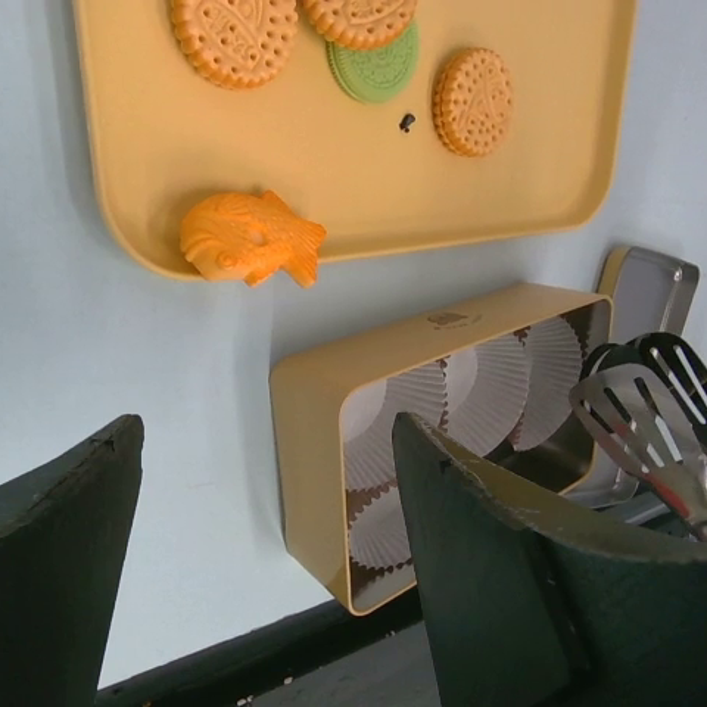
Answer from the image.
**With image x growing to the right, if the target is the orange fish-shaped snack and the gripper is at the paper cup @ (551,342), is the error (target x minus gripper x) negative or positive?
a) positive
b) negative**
b) negative

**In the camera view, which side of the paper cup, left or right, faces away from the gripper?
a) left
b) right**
b) right

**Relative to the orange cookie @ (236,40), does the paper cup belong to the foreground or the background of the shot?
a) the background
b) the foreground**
a) the background

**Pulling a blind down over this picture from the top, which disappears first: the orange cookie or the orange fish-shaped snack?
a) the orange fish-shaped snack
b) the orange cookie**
b) the orange cookie

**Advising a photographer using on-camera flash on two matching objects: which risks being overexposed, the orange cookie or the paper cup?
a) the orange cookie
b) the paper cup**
a) the orange cookie

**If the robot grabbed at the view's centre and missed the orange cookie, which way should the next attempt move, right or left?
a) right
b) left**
b) left

